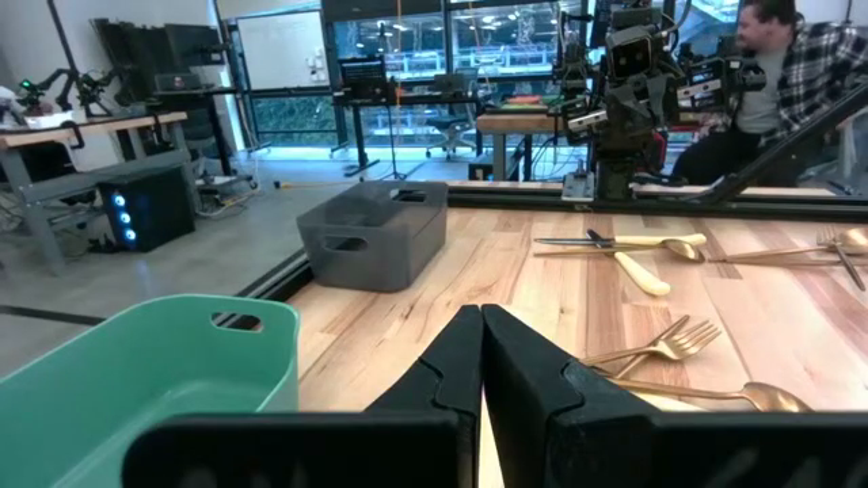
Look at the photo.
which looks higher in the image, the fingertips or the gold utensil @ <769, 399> the fingertips
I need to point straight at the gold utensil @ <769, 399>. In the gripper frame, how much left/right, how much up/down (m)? right 0.23 meters and down 0.15 meters
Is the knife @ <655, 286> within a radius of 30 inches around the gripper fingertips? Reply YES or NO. YES
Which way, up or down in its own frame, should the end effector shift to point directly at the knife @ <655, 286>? down
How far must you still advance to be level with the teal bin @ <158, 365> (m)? 0.19 meters
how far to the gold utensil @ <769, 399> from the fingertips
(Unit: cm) 32 centimeters
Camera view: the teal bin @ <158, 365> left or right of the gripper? left
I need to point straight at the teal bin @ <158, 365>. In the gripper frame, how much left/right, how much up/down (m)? left 0.23 meters and down 0.14 meters
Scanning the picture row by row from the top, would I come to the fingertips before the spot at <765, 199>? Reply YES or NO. NO
